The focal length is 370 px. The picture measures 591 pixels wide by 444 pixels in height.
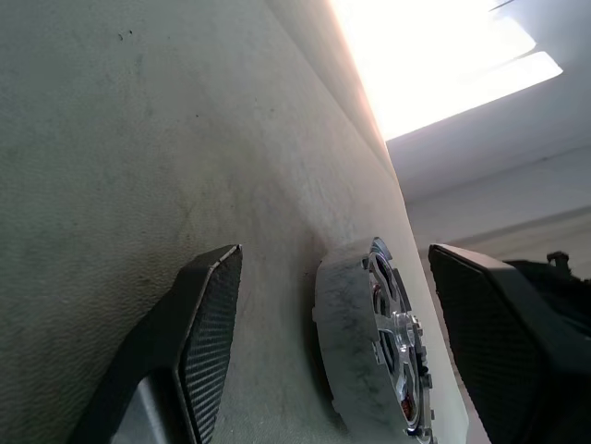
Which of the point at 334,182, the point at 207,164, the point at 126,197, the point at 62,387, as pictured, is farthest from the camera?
the point at 334,182

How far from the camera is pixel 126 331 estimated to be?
2.84 inches

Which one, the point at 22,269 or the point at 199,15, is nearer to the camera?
the point at 22,269

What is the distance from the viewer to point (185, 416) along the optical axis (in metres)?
0.061

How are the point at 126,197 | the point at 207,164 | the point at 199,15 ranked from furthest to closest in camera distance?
the point at 199,15, the point at 207,164, the point at 126,197

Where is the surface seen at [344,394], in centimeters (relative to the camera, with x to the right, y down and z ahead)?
(1.8, 6.4, 13.5)

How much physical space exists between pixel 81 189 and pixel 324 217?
152 mm

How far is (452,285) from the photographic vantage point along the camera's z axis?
0.088m

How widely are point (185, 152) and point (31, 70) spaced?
0.146ft

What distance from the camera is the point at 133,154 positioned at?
0.301 ft

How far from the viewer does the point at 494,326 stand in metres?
0.068

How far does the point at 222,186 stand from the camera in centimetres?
12.5

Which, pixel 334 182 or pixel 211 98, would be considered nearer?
pixel 211 98

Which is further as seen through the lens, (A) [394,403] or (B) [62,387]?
(A) [394,403]

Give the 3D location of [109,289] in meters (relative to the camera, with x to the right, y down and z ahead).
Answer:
(-0.037, 0.013, 0.072)

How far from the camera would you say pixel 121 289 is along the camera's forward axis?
0.075m

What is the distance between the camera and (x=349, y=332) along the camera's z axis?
0.442 ft

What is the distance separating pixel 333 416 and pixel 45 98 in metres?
0.145

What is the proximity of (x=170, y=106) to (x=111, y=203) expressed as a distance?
45mm

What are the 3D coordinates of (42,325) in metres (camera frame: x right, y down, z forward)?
(-0.043, 0.017, 0.060)

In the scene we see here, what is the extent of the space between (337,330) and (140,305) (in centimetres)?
8.0

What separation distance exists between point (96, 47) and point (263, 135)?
0.087 m

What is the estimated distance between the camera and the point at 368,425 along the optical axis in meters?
0.137
